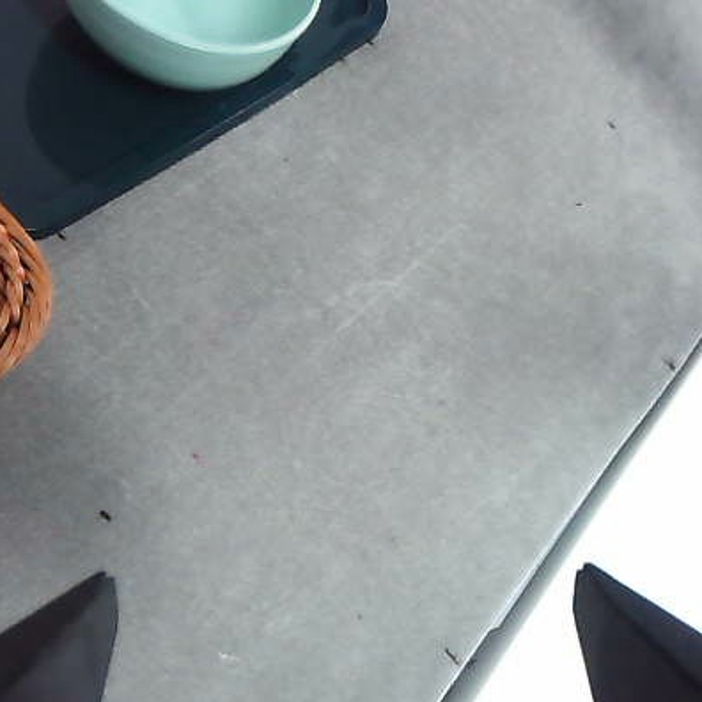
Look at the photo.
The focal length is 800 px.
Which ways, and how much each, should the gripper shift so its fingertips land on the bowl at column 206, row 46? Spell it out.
left: sixty millimetres, then up: ninety millimetres, then forward: two hundred sixty-three millimetres
